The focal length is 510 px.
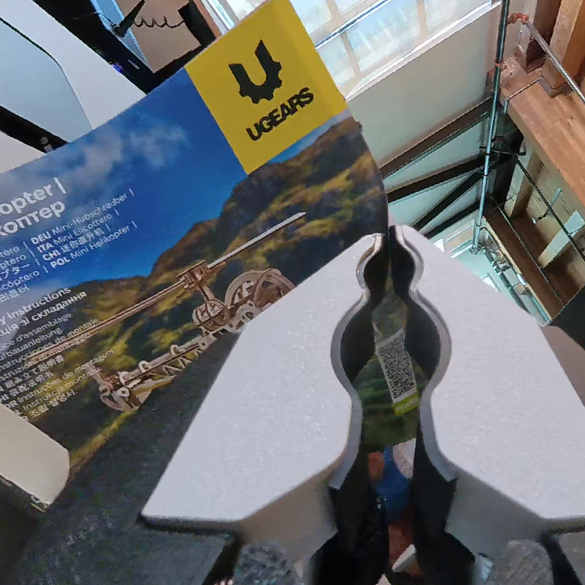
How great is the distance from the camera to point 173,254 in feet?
0.555

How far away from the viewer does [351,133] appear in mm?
154

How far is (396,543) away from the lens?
227mm

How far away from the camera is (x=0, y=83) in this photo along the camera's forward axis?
30.7cm

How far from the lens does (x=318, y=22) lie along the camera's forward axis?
368.5cm

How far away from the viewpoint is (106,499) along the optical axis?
2.88 inches

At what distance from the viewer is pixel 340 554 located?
21.7 cm

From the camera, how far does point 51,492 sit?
0.464 feet

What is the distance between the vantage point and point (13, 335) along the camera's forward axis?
17.3 cm
